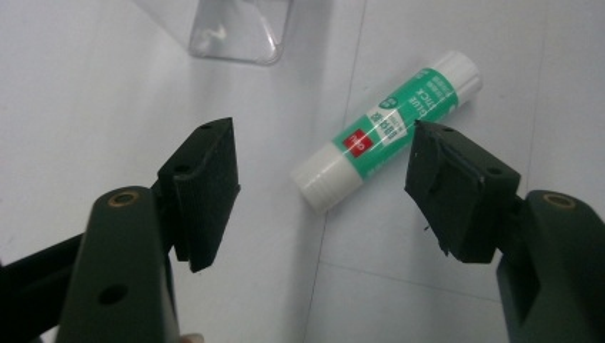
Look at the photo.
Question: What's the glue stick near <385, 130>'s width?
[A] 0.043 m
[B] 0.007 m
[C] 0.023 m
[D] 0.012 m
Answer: [C]

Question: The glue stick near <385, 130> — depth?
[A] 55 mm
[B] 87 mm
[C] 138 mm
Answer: [C]

